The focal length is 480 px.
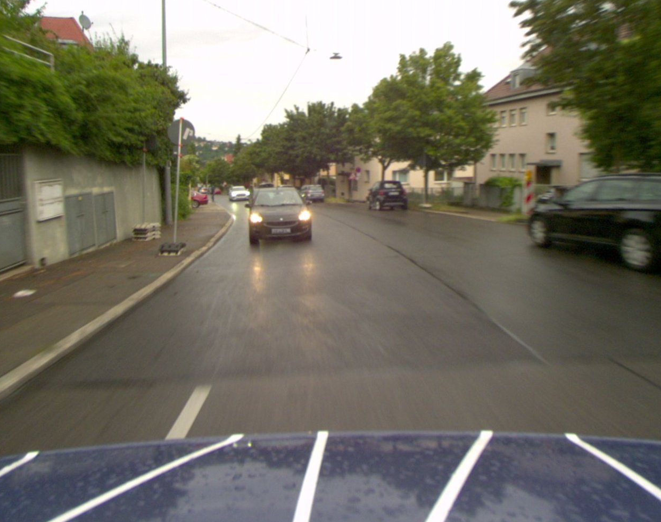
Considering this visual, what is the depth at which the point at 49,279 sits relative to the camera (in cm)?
857

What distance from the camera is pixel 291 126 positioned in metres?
50.9

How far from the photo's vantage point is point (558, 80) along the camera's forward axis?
37.1 feet

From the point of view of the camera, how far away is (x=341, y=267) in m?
9.43

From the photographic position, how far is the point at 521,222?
15.0m

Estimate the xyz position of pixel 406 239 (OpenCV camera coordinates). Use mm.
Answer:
(2047, -649, 13120)

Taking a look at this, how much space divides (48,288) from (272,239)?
18.0ft

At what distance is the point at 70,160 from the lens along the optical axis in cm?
943

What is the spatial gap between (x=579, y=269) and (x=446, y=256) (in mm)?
2459

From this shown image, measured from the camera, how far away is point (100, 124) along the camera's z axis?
9.59 m

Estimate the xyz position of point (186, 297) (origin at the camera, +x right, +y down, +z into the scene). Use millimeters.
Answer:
(-2199, 508, 7494)

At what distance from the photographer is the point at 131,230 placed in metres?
13.8

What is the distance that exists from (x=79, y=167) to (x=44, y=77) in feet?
7.28

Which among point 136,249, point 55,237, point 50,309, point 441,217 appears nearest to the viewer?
point 50,309

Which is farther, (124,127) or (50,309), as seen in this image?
(124,127)

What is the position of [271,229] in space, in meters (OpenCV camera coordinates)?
(-1.50, -0.84, 12.27)

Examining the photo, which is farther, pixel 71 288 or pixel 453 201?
pixel 453 201

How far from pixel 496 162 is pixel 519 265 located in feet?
91.2

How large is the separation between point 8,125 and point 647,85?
45.9 ft

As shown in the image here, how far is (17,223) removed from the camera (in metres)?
8.19

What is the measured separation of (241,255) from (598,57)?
32.1 feet

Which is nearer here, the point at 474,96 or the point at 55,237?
the point at 55,237

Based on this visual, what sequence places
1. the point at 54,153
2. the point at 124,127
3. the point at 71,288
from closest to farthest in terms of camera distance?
1. the point at 71,288
2. the point at 54,153
3. the point at 124,127
